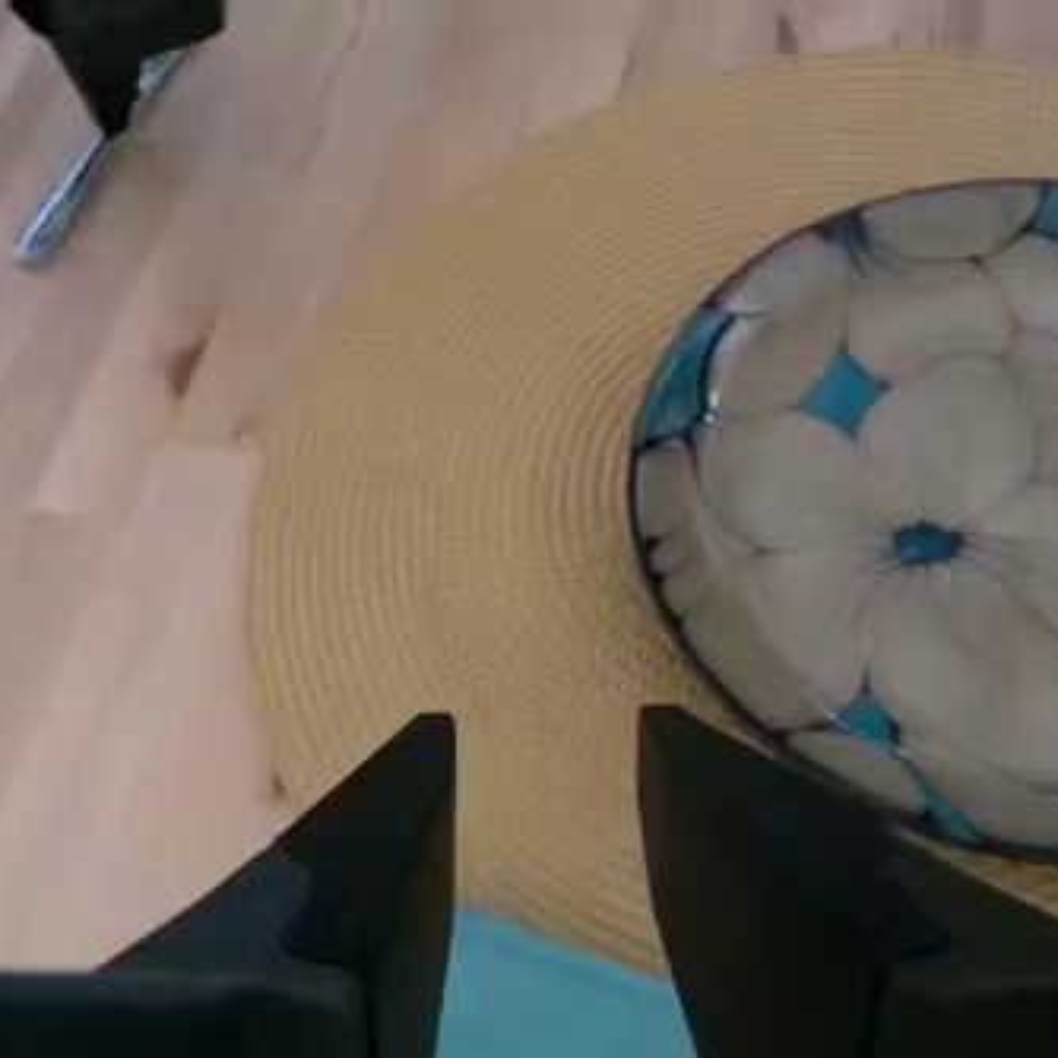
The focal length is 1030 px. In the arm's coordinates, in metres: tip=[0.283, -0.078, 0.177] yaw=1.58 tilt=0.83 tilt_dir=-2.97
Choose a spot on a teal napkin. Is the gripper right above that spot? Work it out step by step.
Teal napkin: at (559, 1040)
Going straight down, the gripper lands at: (612, 962)
Error right in the picture ≈ -0.014 m
Error up in the picture ≈ -0.019 m
Picture right, in the arm's axes = (cos(yaw), sin(yaw)) = (cos(1.58), sin(1.58)) = (-0.009, 1.000)
Picture up, in the arm's axes = (-sin(yaw), cos(yaw)) = (-1.000, -0.009)
Move = error right × picture right + error up × picture up = -0.014 × (-0.009, 1.000) + (-0.019) × (-1.000, -0.009) = (0.019, -0.014) m
New position = tip + move = (0.283, -0.078) + (0.019, -0.014) = (0.302, -0.092) m
Length of the move = √(0.019² + (-0.014)²) = 0.024 m
Lined up (within 0.02 m)? 0.024 ≥ 0.02, so no
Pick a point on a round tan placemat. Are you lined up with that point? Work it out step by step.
Round tan placemat: at (448, 581)
Going straight down, the gripper lands at: (612, 962)
Error right in the picture ≈ -0.046 m
Error up in the picture ≈ 0.119 m
Picture right, in the arm's axes = (cos(yaw), sin(yaw)) = (cos(1.58), sin(1.58)) = (-0.009, 1.000)
Picture up, in the arm's axes = (-sin(yaw), cos(yaw)) = (-1.000, -0.009)
Move = error right × picture right + error up × picture up = -0.046 × (-0.009, 1.000) + 0.119 × (-1.000, -0.009) = (-0.119, -0.047) m
New position = tip + move = (0.283, -0.078) + (-0.119, -0.047) = (0.164, -0.125) m
Length of the move = √((-0.119)² + (-0.047)²) = 0.128 m
Lined up (within 0.02 m)? 0.128 ≥ 0.02, so no
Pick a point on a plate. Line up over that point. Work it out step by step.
Plate: at (1046, 473)
Going straight down, the gripper lands at: (612, 962)
Error right in the picture ≈ 0.134 m
Error up in the picture ≈ 0.130 m
Picture right, in the arm's axes = (cos(yaw), sin(yaw)) = (cos(1.58), sin(1.58)) = (-0.009, 1.000)
Picture up, in the arm's axes = (-sin(yaw), cos(yaw)) = (-1.000, -0.009)
Move = error right × picture right + error up × picture up = 0.134 × (-0.009, 1.000) + 0.130 × (-1.000, -0.009) = (-0.131, 0.133) m
New position = tip + move = (0.283, -0.078) + (-0.131, 0.133) = (0.152, 0.055) m
Length of the move = √((-0.131)² + 0.133²) = 0.187 m
Lined up to begin with (within 0.02 m)? 0.187 ≥ 0.02, so no
